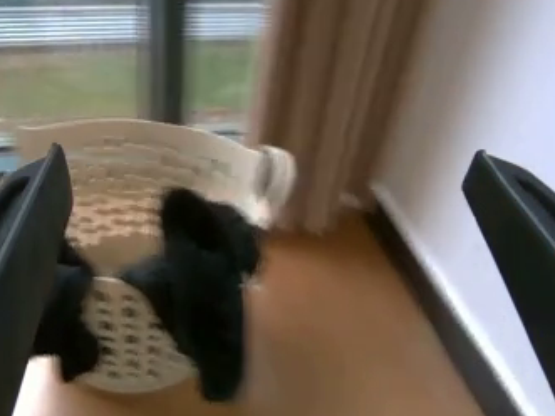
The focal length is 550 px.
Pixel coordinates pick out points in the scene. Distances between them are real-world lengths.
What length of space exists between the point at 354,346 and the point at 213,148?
0.485 meters

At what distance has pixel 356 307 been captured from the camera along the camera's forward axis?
1.176 m

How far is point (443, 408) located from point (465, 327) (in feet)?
0.513

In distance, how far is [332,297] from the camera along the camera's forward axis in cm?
119.4

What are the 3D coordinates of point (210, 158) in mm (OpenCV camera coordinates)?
(-119, -87, 949)

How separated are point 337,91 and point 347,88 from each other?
0.064 feet

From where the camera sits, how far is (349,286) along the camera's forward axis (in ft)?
4.015

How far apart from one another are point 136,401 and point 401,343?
525mm

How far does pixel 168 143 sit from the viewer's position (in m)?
0.958

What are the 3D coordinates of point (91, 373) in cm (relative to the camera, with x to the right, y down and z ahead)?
(-30.0, 26.6, 85.4)

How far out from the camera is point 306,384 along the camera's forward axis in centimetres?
102.3

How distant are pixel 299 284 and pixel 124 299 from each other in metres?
0.543

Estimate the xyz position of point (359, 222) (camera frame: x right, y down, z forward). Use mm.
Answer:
(198, 35, 1359)

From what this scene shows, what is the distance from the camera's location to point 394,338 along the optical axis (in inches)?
43.96

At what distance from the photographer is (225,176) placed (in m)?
0.945

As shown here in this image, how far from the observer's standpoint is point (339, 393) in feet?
3.352

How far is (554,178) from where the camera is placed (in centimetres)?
83.3

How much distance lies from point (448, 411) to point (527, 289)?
0.954 meters
